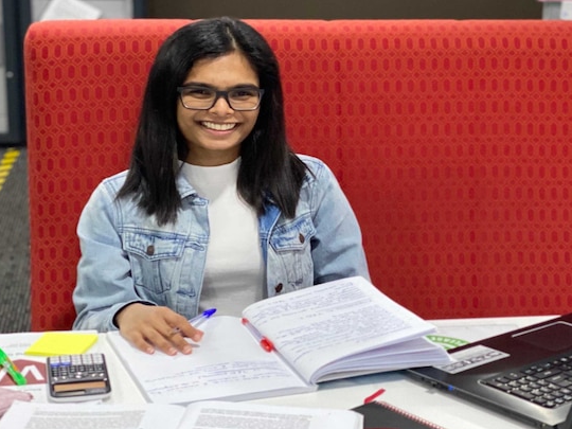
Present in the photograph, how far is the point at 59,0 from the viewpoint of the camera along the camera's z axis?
17.9 feet

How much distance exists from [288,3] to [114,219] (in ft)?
13.2

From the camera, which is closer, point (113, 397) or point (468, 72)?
point (113, 397)

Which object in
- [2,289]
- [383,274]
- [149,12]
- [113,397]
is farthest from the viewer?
[149,12]

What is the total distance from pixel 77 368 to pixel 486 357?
573mm

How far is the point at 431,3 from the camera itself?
5.82m

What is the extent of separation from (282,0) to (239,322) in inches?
171

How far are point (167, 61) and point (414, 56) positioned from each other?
0.57 meters

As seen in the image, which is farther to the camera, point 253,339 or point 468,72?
point 468,72

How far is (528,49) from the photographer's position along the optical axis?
7.46 ft

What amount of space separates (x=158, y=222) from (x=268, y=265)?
22 centimetres

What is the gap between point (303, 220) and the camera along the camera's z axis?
6.68ft

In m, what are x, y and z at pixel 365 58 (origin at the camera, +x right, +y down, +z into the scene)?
(0.17, -0.32, 2.25)

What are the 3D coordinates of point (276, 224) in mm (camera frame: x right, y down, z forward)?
(-17, 18, 2012)

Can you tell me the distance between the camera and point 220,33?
1968 mm

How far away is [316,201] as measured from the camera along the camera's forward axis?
6.75 feet

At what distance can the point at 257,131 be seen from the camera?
2032 mm

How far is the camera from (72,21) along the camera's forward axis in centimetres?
225

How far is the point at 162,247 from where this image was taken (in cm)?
197

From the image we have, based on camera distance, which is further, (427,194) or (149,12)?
(149,12)

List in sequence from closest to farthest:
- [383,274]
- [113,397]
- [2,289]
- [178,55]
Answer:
[113,397], [178,55], [383,274], [2,289]

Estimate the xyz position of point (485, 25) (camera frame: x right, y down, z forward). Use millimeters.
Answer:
(430, -407, 2310)

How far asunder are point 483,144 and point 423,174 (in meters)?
0.15
